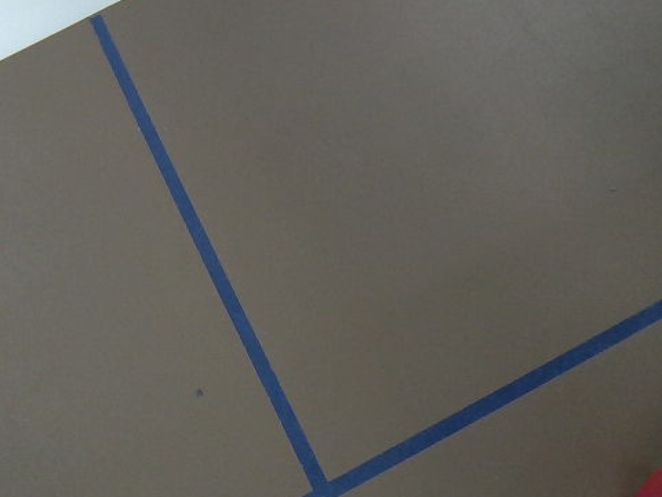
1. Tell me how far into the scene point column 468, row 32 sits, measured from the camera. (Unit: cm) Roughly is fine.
Roughly 48 cm.
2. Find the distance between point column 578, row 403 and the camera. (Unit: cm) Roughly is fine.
Point column 578, row 403 sits about 39 cm away.
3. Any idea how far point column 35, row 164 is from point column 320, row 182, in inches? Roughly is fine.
roughly 8 in
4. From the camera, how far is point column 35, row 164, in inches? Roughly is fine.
About 19 in.
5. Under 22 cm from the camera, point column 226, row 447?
no
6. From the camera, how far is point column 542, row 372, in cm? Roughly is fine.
That's 40 cm.
